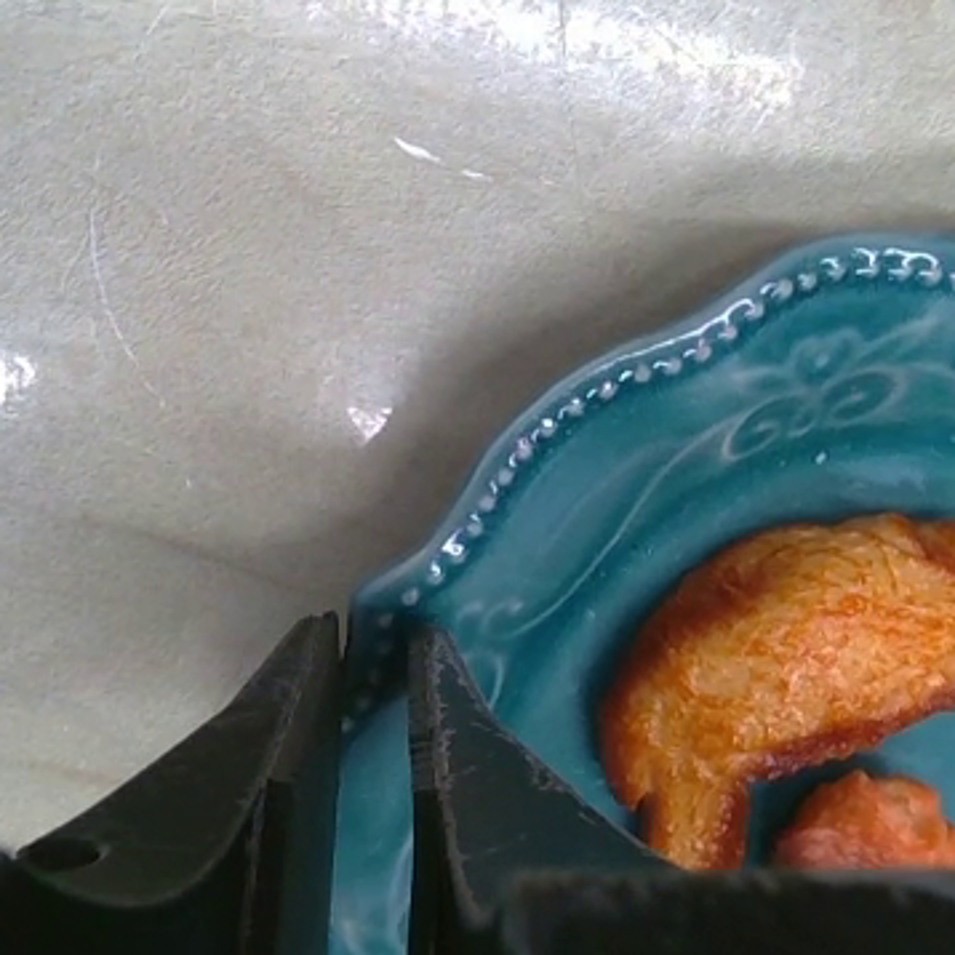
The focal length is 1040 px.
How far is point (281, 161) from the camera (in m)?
0.14
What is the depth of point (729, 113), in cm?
15.4
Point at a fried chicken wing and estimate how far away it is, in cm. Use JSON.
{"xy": [814, 638], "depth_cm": 15.6}
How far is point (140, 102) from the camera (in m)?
0.14
